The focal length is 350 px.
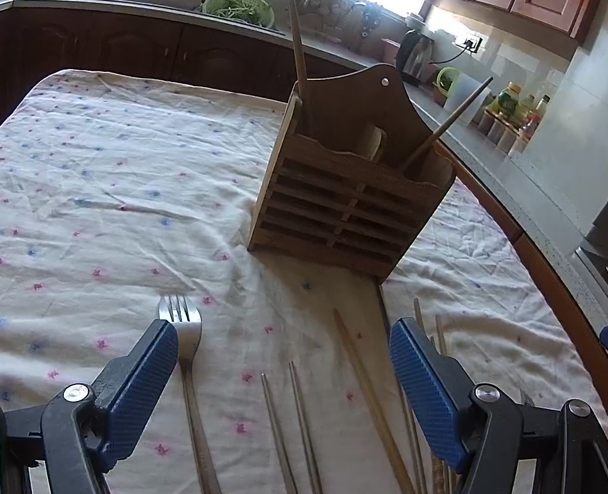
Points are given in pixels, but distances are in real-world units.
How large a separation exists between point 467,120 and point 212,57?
36.14 inches

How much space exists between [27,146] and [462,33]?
192.1 centimetres

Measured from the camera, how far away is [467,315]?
0.356 m

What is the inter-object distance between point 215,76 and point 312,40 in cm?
45.5

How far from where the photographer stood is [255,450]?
186 millimetres

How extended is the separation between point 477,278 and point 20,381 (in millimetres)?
492

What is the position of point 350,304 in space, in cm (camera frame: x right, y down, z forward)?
(4.2, 5.2, 31.1)

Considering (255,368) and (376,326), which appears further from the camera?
(376,326)

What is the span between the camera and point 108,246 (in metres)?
0.252

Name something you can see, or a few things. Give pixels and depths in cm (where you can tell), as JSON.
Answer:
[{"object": "metal fork", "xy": [198, 420], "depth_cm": 18.6}, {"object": "wooden utensil holder", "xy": [348, 193], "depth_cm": 28.2}, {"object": "white flowered cloth", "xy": [69, 210], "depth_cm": 25.9}, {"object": "sink", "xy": [155, 3]}]

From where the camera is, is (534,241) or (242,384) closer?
(242,384)

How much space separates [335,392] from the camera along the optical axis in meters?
0.238

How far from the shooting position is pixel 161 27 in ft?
3.179

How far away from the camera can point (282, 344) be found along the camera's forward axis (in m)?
0.253

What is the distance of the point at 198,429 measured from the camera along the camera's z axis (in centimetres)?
18.2

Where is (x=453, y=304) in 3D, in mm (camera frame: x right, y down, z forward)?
(167, 65, 366)

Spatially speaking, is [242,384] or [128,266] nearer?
[242,384]

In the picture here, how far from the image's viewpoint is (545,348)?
370 mm
